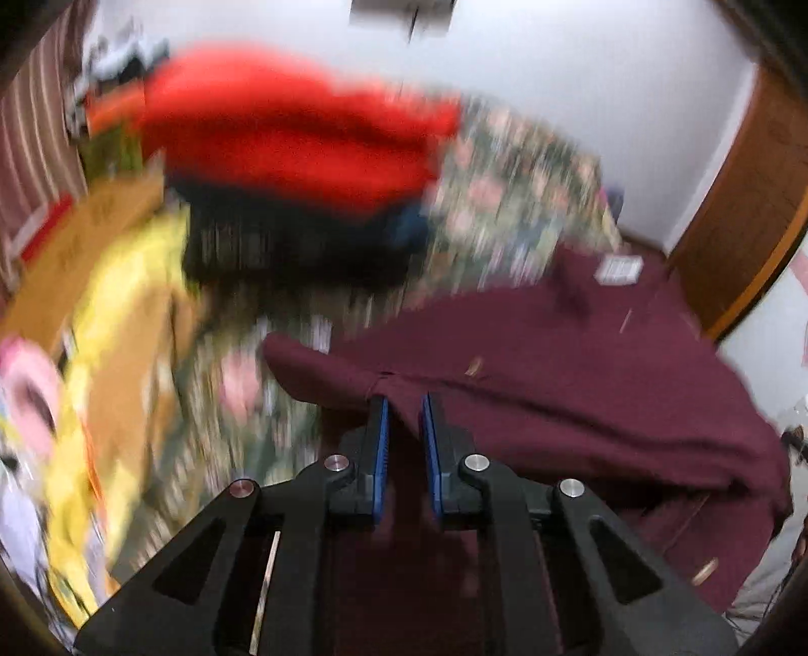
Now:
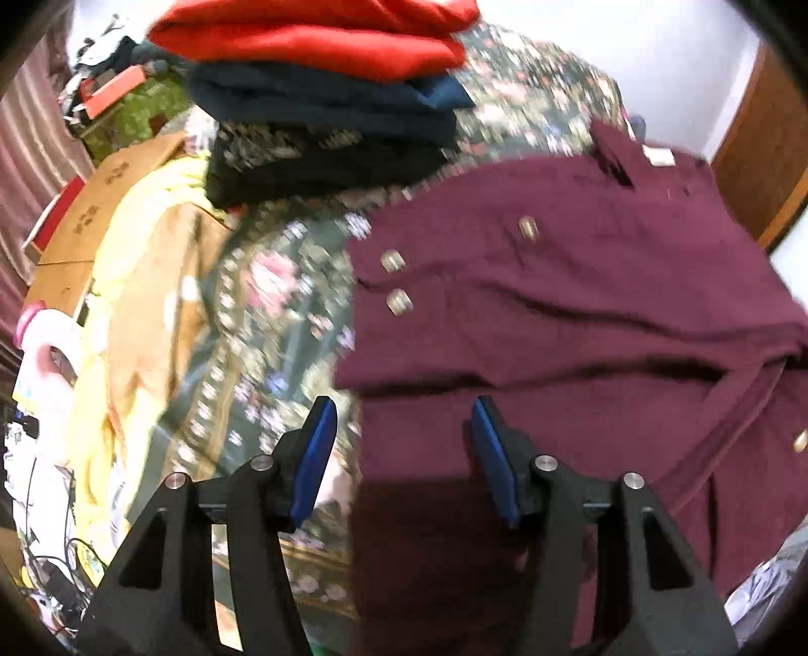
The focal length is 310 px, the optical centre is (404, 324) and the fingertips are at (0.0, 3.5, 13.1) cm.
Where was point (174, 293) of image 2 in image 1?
[150, 373]
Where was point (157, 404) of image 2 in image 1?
[134, 479]
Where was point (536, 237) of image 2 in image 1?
[482, 375]
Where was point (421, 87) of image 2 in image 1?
[386, 214]
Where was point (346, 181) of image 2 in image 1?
[314, 276]
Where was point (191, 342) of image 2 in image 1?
[165, 425]
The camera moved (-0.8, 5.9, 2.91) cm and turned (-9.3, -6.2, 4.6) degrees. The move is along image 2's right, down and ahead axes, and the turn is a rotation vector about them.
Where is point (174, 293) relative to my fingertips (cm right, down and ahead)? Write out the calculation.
In image 1: (150, 373)
Lens distortion: too large to triangulate
Depth ~ 21.8 cm
Right of the camera ~ -20.5 cm
Down from the camera ~ -2.7 cm
Offset = (right, down, depth) - fingertips = (-20.5, -2.7, 21.8) - (0.0, 3.5, 13.1) = (-20.5, -6.2, 8.7) cm
Would closing now pinch that exact spot? no
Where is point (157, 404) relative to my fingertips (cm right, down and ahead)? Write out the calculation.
In image 1: (134, 479)
Lens distortion: too large to triangulate
Depth ~ 19.2 cm
Right of the camera ~ -20.8 cm
Down from the camera ~ 6.7 cm
Offset = (right, down, depth) - fingertips = (-20.8, 6.7, 19.2) - (0.0, 3.5, 13.1) = (-20.8, 3.2, 6.1) cm
Would closing now pinch that exact spot? no
